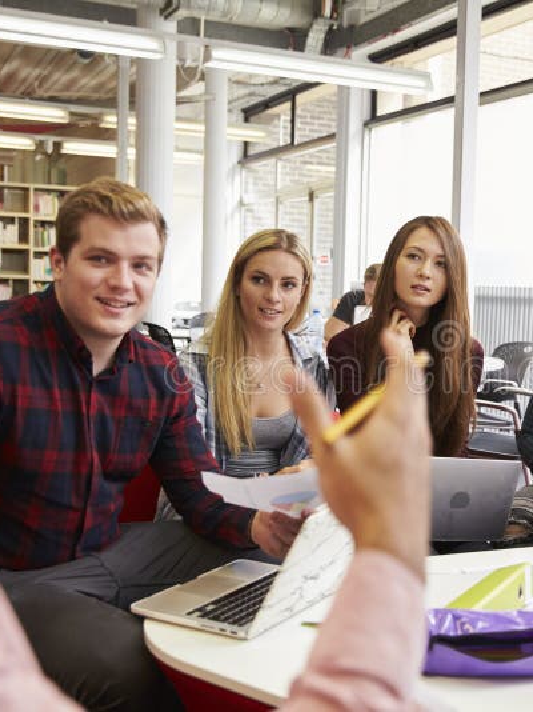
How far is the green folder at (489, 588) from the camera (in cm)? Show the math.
Endpoints: (447, 604), (528, 600)
Real size ≈ 15.7 cm
Size in pixels = √((528 - 447)² + (604 - 600)²) = 81 px
Focal length ≈ 850 px
Distance = focal length × real size / size in pixels = 850 × 15.7 / 81 = 164.8 cm
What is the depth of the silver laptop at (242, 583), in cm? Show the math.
Endpoints: (133, 613), (330, 510)
Real size ≈ 39.3 cm
Size in pixels = √((330 - 133)² + (613 - 510)²) = 222 px
Distance = focal length × real size / size in pixels = 850 × 39.3 / 222 = 150.5 cm
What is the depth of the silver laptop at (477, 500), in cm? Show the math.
Endpoints: (431, 477), (523, 477)
Real size ≈ 24.0 cm
Size in pixels = 523 - 431 = 92 px
Distance = focal length × real size / size in pixels = 850 × 24.0 / 92 = 221.7 cm
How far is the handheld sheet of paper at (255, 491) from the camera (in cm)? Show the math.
Endpoints: (205, 487), (319, 482)
Real size ≈ 18.4 cm
Size in pixels = √((319 - 205)² + (487 - 482)²) = 114 px
Distance = focal length × real size / size in pixels = 850 × 18.4 / 114 = 137.2 cm
